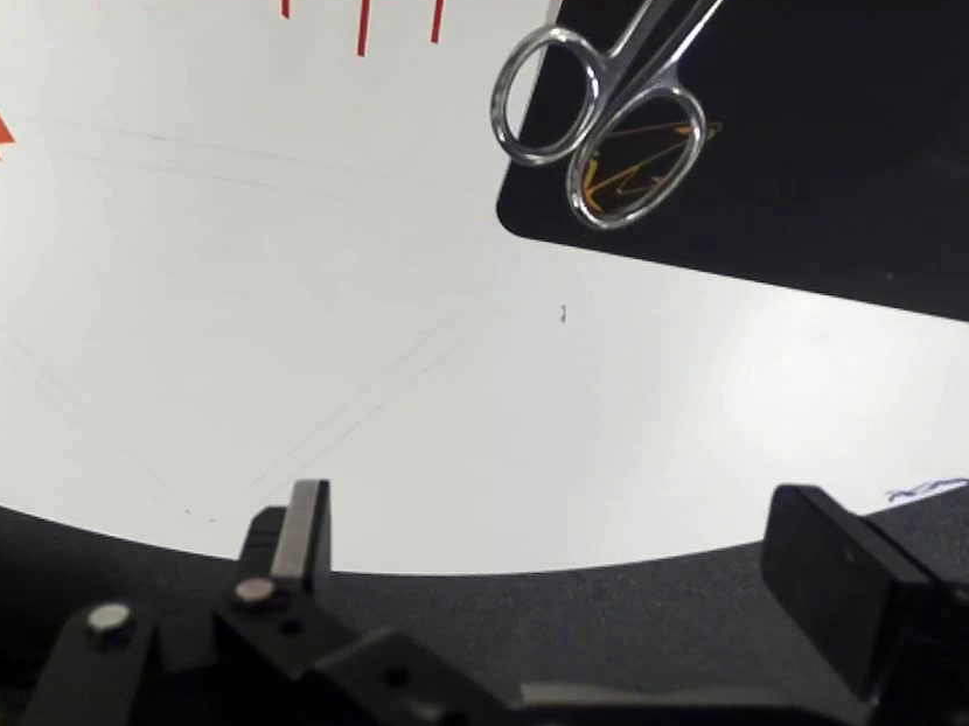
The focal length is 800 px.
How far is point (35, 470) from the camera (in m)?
0.617
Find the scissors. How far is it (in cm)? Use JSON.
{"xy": [614, 98], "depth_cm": 34.3}
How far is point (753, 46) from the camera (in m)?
0.321
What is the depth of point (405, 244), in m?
0.416
